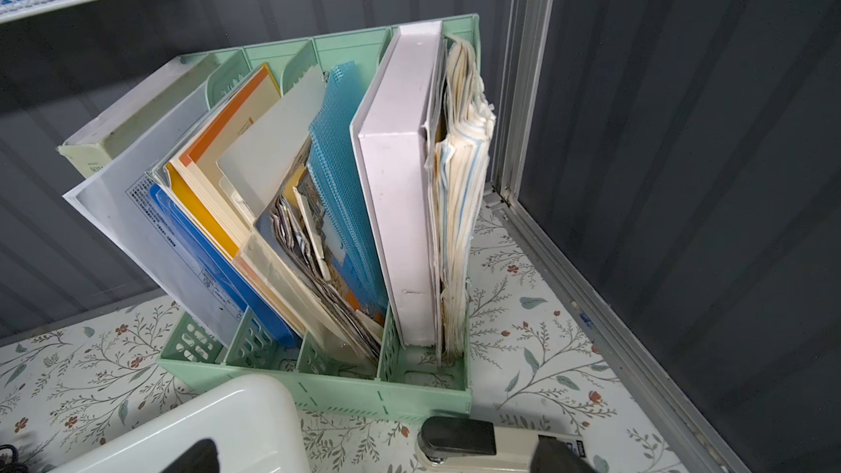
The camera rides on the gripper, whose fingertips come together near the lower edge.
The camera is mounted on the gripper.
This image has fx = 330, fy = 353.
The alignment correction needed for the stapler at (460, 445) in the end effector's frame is 0.068 m to the right and 0.173 m down.
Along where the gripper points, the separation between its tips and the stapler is 0.135 m.
